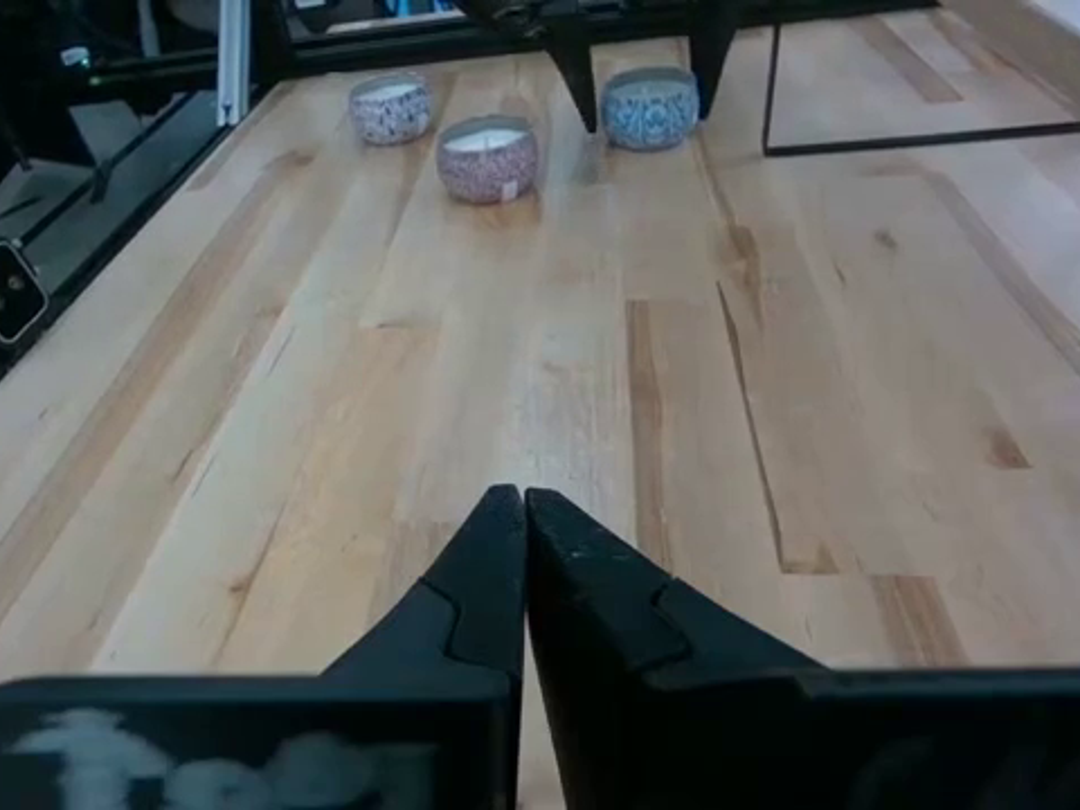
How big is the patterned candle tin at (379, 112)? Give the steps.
Physical span ≈ 5.8 cm
Edge pixels: (351, 118), (428, 102)
Span in the image = √((428 - 351)² + (118 - 102)²) = 79 px
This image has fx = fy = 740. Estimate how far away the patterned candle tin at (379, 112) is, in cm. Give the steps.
Depth = focal length · physical span / span in the image = 740 · 5.8 / 79 = 54.3 cm
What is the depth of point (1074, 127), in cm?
41.6
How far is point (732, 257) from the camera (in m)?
0.37
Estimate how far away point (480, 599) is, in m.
0.07
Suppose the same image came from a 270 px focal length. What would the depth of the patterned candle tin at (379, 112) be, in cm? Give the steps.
Depth = focal length · physical span / span in the image = 270 · 5.8 / 79 = 19.8 cm
